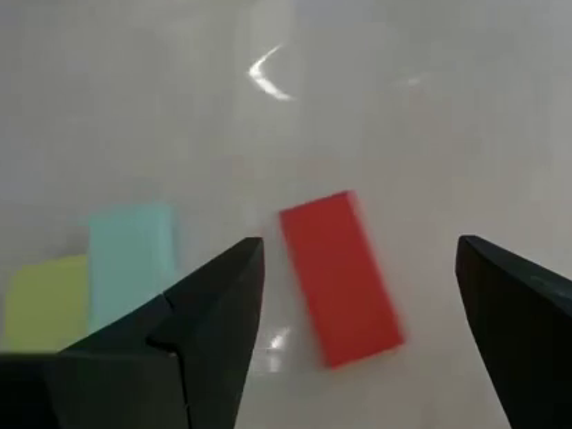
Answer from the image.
In the camera image, if the gripper moves a little to the right, is it moving away from or toward the teal block near (133, 264)?
Answer:
Away from.
To close the gap between the teal block near (133, 264) and the red block near (339, 275) by moving only the red block near (339, 275), which way should the arm slide it in the image, left or right?
Answer:
Left.
If someone who confuses left with right were asked to point at the object on the left here, which would they point at, the yellow-green block near (46, 301) or the red block near (339, 275)?
Answer:
The red block.
If the yellow-green block near (46, 301) were pushed farther away from the gripper in the camera view, which side of the gripper would it end up on, left or right?
Answer:
Left.
